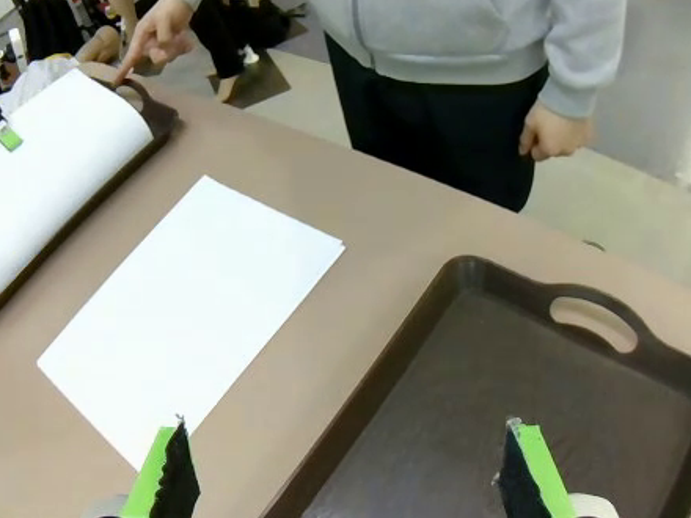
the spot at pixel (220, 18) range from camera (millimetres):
1977
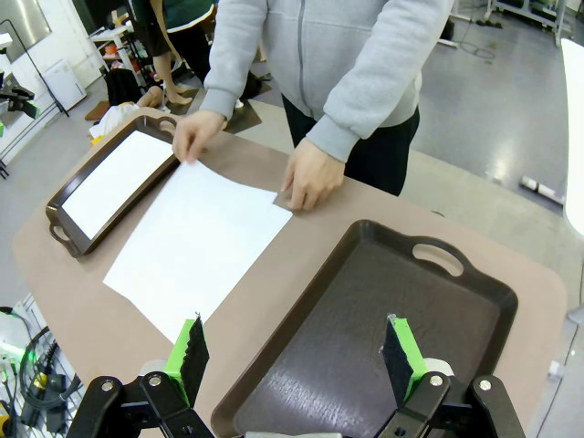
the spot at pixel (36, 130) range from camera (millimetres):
2986
